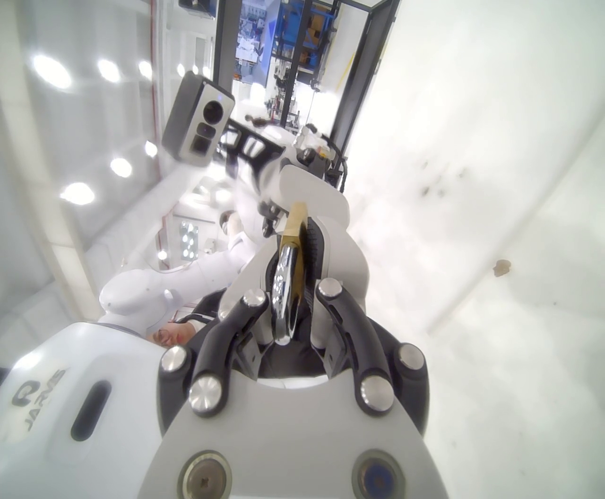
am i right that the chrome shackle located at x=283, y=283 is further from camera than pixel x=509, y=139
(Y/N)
N
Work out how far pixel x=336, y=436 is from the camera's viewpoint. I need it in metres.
0.051 metres
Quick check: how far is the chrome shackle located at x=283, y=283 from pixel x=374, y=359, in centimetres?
4.1 centimetres
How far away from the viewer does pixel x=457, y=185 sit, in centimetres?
21.2 centimetres
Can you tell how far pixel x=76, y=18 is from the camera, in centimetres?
260.5 centimetres
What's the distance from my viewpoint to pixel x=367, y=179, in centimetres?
41.5 centimetres
